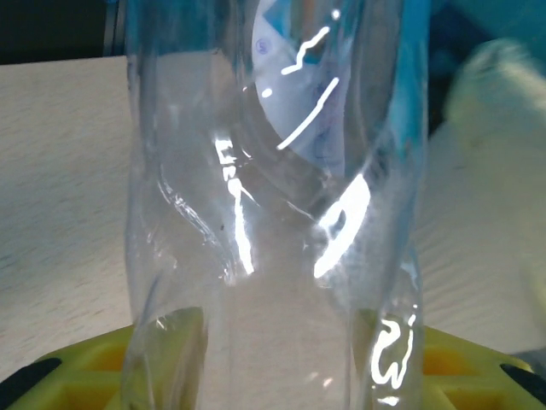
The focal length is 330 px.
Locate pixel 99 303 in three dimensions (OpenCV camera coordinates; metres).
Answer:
(-0.163, 0.093, 0.309)

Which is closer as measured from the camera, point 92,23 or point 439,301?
point 439,301

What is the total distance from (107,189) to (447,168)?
0.363 m

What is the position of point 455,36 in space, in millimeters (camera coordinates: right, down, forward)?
(276, -255, 498)

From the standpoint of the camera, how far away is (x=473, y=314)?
298 mm

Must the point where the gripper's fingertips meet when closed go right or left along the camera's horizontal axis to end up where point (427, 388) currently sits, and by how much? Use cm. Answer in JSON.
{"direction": "right", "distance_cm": 2.5}

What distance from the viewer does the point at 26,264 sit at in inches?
11.84

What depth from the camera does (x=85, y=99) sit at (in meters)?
0.449

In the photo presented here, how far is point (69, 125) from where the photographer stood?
0.412 m

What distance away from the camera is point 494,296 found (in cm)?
27.8

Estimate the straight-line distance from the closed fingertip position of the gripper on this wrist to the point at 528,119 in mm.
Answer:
257

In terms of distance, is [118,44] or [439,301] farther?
[118,44]

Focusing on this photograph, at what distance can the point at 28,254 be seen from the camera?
306 millimetres

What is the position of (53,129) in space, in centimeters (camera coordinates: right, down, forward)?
(-26.5, -9.1, 39.7)

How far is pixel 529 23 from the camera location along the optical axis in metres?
0.446

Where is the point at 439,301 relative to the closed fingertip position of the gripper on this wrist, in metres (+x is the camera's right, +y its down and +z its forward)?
(0.160, 0.060, 0.225)

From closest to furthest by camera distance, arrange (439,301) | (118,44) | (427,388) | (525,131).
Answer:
(427,388), (525,131), (439,301), (118,44)

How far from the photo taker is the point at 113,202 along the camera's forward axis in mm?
377

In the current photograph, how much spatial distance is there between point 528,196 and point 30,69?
1.872 ft

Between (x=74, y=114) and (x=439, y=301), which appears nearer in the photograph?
(x=439, y=301)

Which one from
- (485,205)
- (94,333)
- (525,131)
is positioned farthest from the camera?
(94,333)

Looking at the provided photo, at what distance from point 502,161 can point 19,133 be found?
48.4 cm

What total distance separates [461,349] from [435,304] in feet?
0.950

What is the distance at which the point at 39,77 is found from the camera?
1.426ft

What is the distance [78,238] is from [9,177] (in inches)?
3.84

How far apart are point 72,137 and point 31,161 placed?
0.191 feet

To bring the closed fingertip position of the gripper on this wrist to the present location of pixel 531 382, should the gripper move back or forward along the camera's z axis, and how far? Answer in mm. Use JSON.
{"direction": "back", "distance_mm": 36}
